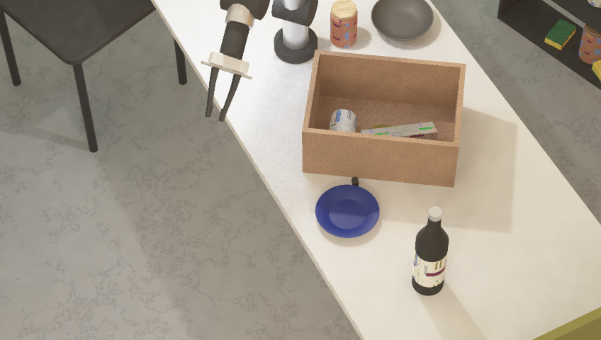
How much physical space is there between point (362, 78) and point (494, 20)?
4.376 ft

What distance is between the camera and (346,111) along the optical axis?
394.0cm

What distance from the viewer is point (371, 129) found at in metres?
3.898

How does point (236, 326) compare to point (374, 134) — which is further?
point (236, 326)

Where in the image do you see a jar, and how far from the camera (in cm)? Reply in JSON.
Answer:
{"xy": [344, 23], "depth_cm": 406.4}

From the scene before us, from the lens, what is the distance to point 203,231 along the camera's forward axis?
470.8cm

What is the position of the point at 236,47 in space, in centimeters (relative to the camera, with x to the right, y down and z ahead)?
(-14.8, -28.4, 360.6)

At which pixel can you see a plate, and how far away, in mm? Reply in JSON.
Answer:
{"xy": [347, 211], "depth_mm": 3841}

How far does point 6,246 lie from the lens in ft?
15.370

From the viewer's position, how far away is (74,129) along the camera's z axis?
4.937m

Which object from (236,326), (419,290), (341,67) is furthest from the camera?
(236,326)

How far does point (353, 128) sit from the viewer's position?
392.8cm

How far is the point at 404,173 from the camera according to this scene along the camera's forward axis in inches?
152.05

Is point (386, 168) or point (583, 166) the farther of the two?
point (583, 166)

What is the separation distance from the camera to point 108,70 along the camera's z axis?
5076mm

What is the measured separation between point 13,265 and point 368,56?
1.383 m

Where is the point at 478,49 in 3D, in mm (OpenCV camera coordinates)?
(582, -394, 5114)

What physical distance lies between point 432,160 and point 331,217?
28.4cm

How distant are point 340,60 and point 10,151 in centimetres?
140.9
